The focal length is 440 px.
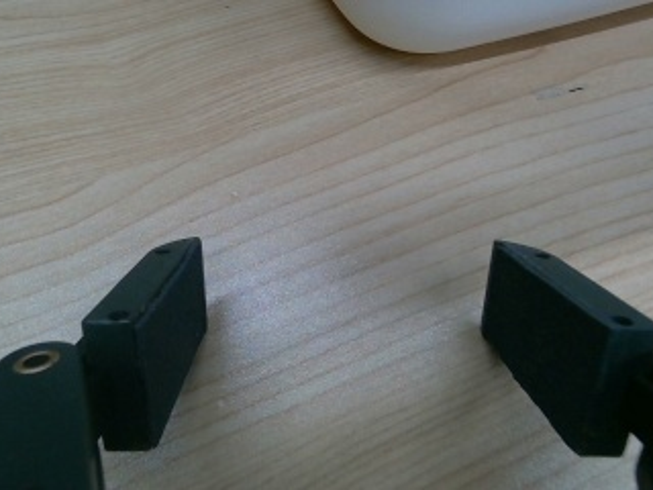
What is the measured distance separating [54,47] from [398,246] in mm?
138

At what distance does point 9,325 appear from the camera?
0.10 meters

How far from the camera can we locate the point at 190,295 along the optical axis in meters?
0.09

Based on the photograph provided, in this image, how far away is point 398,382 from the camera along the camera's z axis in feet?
0.34

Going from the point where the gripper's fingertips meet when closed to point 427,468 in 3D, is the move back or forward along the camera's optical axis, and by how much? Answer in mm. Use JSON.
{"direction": "back", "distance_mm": 20}

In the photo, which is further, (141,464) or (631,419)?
(141,464)

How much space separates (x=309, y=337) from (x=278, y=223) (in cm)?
3.3

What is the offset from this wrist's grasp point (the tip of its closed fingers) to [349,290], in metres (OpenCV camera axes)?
(0.003, 0.004, -0.001)

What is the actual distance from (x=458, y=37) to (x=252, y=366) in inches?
4.62

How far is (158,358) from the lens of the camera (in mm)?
69

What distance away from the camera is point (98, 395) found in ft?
0.21

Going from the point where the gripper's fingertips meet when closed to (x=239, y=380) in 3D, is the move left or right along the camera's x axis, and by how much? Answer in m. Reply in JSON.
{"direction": "left", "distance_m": 0.023}

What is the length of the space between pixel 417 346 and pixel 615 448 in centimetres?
4.6

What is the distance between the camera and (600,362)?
2.45 inches

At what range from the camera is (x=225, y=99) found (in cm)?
14.2

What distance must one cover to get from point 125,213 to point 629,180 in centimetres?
14.5

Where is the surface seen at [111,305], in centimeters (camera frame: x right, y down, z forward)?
(-3.4, 0.9, 6.7)

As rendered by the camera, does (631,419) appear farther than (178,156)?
No

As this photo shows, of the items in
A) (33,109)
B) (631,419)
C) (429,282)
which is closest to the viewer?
(631,419)

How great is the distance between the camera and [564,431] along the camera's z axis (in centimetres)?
6.9

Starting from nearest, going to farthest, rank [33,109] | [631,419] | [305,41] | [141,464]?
[631,419], [141,464], [33,109], [305,41]

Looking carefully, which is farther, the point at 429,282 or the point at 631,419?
the point at 429,282

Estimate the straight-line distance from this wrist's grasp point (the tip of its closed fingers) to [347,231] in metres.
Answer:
0.01

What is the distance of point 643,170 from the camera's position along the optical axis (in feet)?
0.45

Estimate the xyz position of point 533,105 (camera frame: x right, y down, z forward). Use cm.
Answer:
(6.7, -4.5, 14.7)

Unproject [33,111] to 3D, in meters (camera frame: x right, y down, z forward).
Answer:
(-0.094, -0.043, 0.136)

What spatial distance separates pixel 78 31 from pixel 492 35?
0.14m
